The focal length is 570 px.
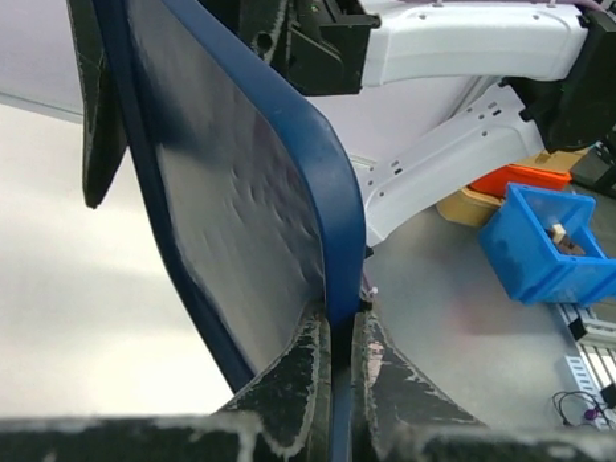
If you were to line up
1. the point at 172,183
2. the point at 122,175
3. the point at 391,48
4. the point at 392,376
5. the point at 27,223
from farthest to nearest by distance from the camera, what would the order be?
the point at 122,175 → the point at 27,223 → the point at 391,48 → the point at 172,183 → the point at 392,376

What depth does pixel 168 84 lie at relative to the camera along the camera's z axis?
19.7cm

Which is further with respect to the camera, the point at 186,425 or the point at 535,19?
the point at 535,19

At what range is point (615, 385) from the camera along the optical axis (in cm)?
76.0

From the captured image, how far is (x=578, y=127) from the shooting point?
48.4 cm

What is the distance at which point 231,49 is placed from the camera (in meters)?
0.145

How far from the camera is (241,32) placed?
26.8 cm

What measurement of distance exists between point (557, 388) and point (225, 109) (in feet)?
2.404

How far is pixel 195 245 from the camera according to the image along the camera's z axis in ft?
0.763

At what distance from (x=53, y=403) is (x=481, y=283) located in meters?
0.586

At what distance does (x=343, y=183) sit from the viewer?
0.401 feet

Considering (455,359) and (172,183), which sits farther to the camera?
(455,359)

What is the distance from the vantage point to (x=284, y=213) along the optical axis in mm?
140

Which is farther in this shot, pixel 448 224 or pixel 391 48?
pixel 448 224

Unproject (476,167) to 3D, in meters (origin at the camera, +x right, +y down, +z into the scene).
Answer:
(0.155, -0.058, 0.515)

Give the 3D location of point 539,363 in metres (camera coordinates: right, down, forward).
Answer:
(0.322, 0.183, 0.769)

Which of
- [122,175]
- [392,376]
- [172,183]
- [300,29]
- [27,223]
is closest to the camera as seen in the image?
[392,376]

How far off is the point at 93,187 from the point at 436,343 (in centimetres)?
54.0

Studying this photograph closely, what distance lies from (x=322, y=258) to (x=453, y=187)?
43.1cm

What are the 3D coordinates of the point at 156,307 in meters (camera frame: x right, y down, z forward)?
(-0.149, 0.077, 0.584)

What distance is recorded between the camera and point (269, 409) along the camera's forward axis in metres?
0.077

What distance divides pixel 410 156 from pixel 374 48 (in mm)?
160

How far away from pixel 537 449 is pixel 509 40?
44.2 centimetres
